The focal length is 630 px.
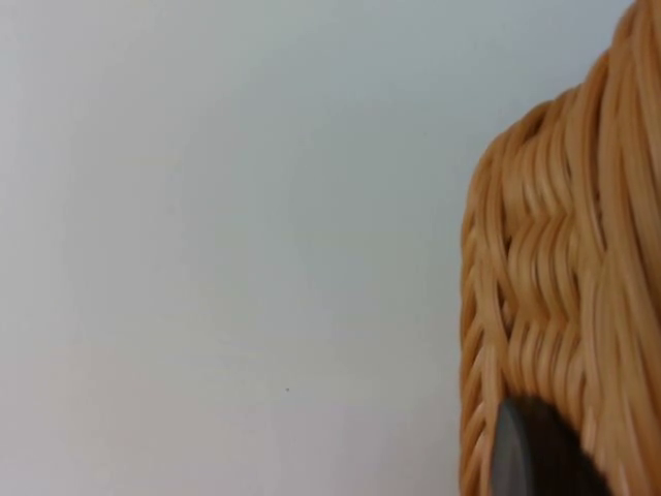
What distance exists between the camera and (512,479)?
0.107m

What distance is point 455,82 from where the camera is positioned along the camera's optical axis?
0.254m

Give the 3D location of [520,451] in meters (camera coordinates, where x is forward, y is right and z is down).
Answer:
(0.103, 0.030, 0.031)

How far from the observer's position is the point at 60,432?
192mm

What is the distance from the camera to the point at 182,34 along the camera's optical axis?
0.221 meters

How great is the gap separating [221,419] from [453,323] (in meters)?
0.093

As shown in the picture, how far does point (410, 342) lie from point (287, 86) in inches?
4.12

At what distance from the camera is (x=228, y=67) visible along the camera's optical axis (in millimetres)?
226

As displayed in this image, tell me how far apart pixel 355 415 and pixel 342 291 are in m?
0.044

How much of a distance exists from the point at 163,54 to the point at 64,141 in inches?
1.77

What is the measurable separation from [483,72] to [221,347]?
152 millimetres

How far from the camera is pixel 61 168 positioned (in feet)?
0.666

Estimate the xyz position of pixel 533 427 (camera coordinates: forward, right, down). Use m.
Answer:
(0.104, 0.032, 0.027)

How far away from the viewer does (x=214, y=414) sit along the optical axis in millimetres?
208

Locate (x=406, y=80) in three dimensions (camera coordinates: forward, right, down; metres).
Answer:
(0.248, 0.028, -0.070)

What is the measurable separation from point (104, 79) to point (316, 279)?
0.320ft

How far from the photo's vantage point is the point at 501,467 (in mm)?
115

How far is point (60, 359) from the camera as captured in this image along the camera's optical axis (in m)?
0.195
